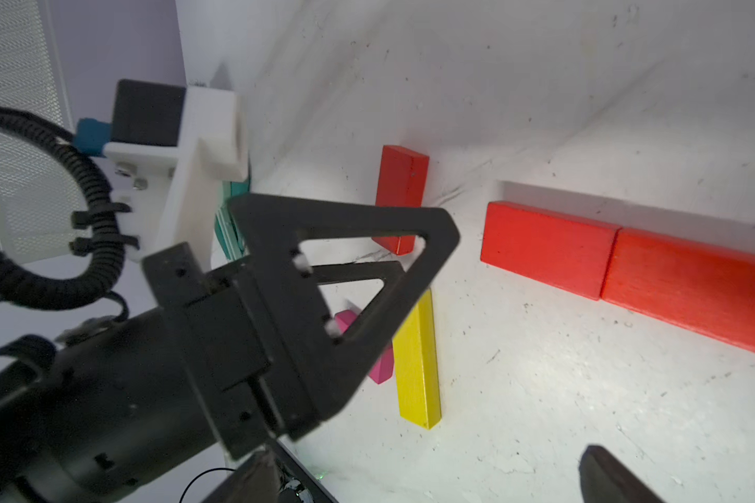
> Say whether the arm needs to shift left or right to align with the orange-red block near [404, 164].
left
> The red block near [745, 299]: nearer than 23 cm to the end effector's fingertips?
yep
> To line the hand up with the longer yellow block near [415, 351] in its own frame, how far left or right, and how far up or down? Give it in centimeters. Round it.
1 cm left; 6 cm down
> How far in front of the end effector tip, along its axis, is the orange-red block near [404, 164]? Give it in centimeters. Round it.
approx. 15 cm
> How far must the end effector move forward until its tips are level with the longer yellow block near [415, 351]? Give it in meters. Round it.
approx. 0.12 m
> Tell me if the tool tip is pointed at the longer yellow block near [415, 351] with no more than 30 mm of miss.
nope
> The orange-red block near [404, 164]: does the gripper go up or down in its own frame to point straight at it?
up
